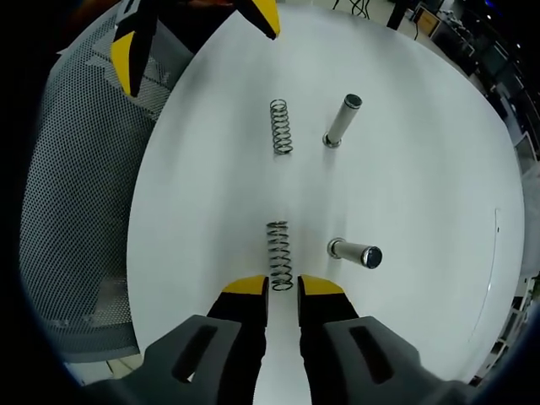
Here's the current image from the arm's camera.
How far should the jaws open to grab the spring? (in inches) 0.6
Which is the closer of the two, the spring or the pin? pin
